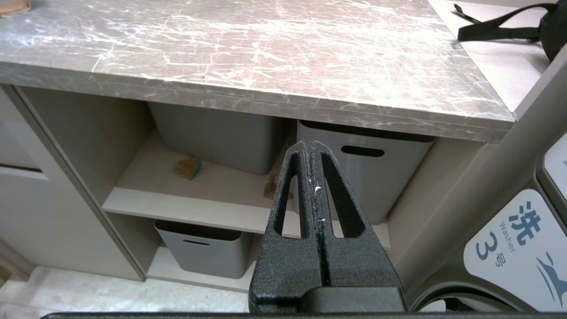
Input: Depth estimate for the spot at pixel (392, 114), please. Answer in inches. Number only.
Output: 14.0
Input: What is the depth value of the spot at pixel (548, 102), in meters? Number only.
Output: 0.320
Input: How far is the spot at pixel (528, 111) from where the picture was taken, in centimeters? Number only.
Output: 33.4
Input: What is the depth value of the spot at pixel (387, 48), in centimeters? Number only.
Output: 46.8
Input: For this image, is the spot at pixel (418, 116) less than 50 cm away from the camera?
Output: Yes.
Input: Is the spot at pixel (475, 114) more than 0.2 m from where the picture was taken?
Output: Yes.
